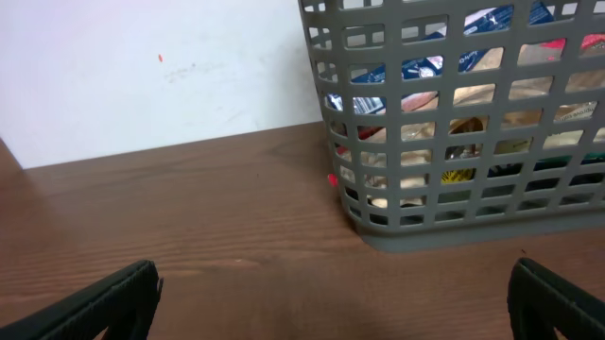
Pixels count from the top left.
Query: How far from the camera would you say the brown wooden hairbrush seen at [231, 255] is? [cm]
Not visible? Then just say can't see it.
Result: can't see it
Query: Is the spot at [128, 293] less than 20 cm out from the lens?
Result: Yes
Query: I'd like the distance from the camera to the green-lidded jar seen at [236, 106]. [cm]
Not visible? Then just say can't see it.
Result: can't see it
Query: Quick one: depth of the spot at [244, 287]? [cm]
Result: 29.8 cm
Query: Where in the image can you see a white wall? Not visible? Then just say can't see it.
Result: [142, 76]
